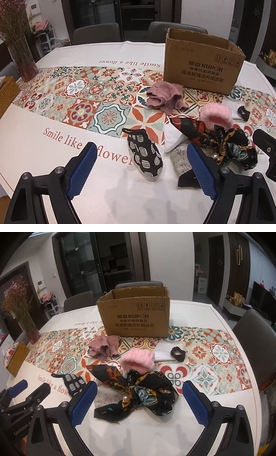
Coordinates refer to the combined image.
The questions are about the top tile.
**which is nearer, the fluffy pink hat at pixel (216, 116) or the dark patterned scarf at pixel (229, 147)**
The dark patterned scarf is in front.

**Is the dusty pink knitted cloth at pixel (164, 95) more than 140 millimetres from where the picture was taken?**
yes

**Looking from the camera, how much further away is the surface at (62, 13) than the open cardboard box at pixel (203, 66)?**
Roughly 922 millimetres farther from the camera.

**What's the distance from my viewpoint to the surface at (89, 182)?**
Its depth is about 224 millimetres.

